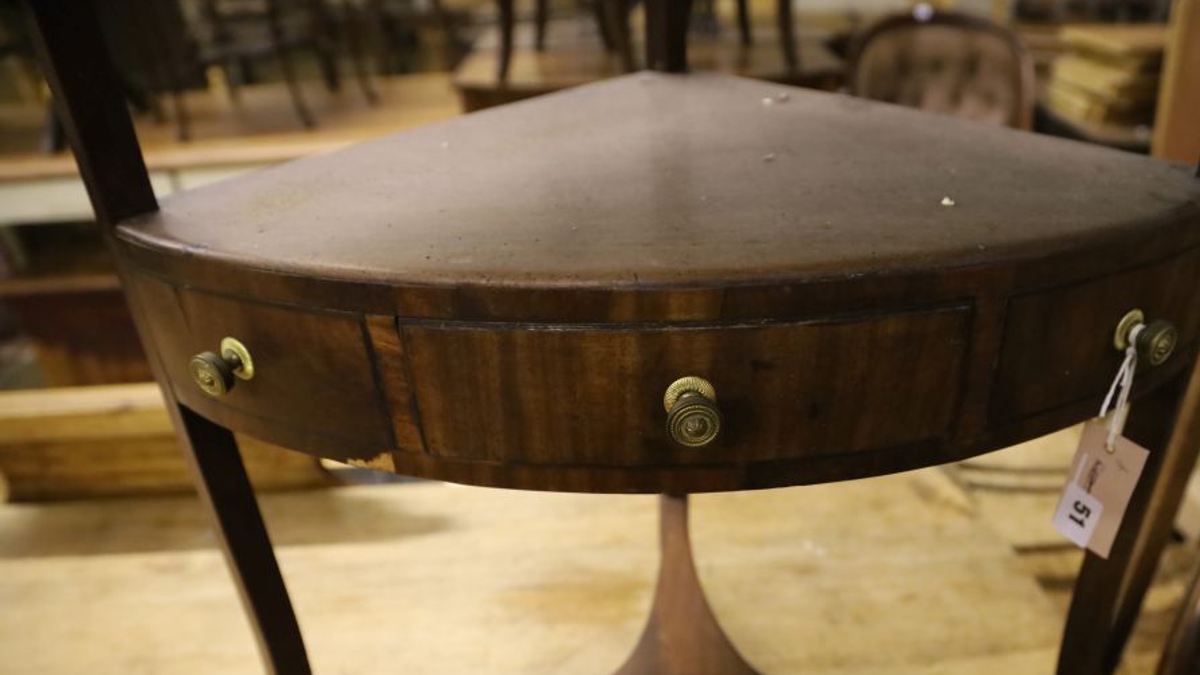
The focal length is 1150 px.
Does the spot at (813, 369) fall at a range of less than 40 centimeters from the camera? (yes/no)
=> no
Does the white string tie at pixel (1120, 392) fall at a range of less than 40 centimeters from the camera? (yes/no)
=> no
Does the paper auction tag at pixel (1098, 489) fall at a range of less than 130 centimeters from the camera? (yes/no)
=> yes
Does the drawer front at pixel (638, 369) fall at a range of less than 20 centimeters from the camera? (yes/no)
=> no
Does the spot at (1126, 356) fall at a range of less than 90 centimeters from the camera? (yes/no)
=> yes
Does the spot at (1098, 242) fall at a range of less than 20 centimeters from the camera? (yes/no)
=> no
